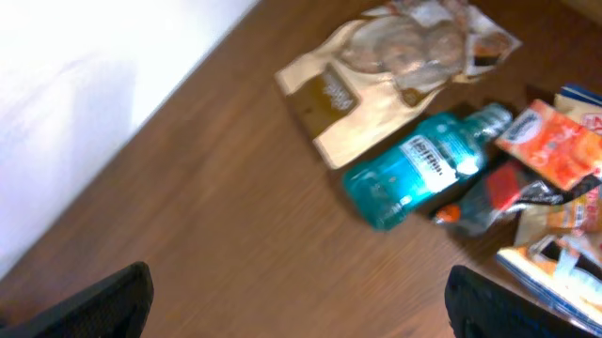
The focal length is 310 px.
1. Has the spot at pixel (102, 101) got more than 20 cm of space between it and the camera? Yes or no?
yes
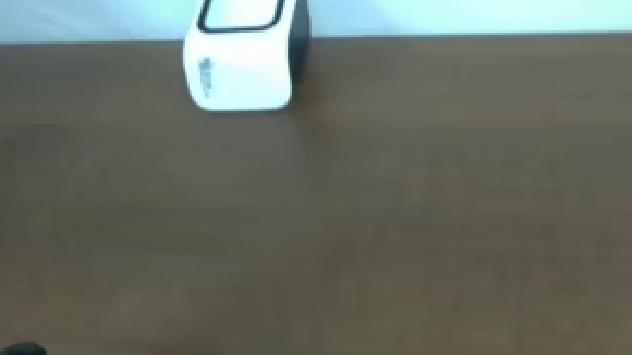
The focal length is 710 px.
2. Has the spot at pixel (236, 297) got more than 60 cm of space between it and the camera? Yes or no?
no
